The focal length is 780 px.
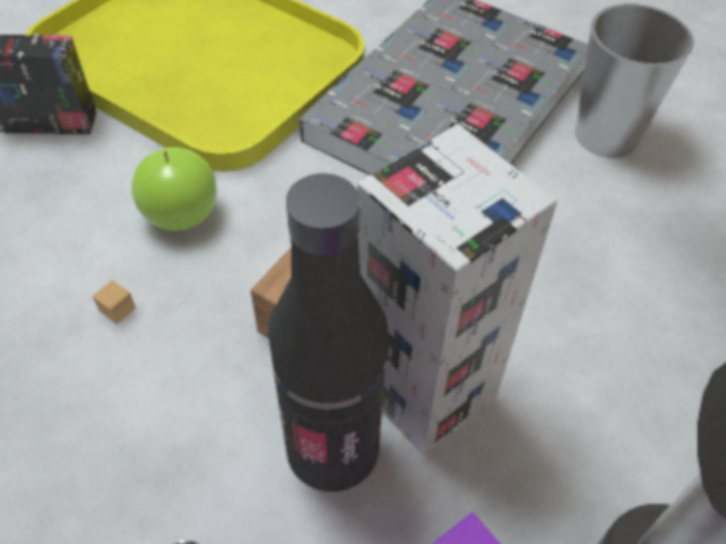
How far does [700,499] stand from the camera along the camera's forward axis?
0.339m

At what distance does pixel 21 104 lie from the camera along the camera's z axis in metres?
0.647

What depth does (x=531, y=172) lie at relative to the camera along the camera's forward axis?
65.4cm

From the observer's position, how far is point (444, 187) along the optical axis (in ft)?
1.226

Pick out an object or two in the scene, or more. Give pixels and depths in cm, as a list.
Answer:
- box (449, 276): 35.1 cm
- book (445, 85): 68.1 cm

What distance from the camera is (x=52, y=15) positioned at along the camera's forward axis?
74.0cm

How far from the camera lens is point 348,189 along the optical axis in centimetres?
32.1

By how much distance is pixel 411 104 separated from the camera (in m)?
0.665

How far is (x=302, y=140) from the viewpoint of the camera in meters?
0.671
